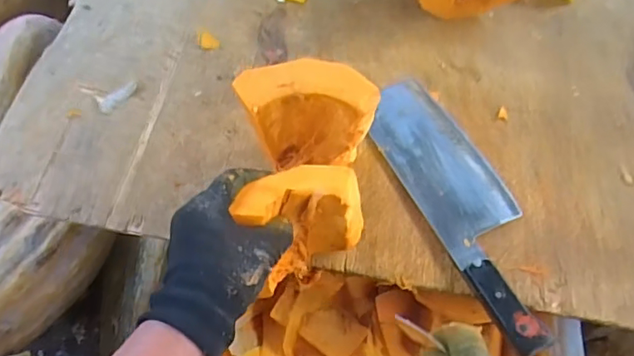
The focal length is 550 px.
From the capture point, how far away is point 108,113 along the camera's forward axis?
0.54 m

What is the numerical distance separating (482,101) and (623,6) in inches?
7.91

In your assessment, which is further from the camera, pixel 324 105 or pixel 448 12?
pixel 448 12

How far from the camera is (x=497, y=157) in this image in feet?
1.69

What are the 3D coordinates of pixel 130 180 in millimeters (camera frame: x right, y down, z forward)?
(-173, 3, 507)

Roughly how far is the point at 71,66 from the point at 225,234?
0.31 m

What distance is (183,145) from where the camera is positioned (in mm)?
523

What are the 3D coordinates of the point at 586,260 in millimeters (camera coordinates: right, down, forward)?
(223, 68, 466)

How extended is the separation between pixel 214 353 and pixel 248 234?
7.7 centimetres

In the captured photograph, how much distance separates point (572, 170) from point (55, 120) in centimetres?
49.0

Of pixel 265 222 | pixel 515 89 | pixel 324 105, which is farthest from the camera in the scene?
pixel 515 89

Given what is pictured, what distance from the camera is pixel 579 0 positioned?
59.6 cm

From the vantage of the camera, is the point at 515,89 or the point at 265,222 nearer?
the point at 265,222

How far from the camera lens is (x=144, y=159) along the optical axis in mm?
517

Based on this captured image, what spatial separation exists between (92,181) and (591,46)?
0.51 meters

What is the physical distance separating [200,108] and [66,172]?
0.456 ft

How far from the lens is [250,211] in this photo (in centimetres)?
37.5

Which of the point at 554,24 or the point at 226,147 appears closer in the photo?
the point at 226,147

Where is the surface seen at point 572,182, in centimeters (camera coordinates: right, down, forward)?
(22.9, 0.4, 50.1)

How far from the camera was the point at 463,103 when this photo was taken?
0.54 meters

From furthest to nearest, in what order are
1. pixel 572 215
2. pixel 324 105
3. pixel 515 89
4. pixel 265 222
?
pixel 515 89 → pixel 572 215 → pixel 324 105 → pixel 265 222

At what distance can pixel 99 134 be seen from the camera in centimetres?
53.1

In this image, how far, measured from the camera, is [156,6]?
0.59 m
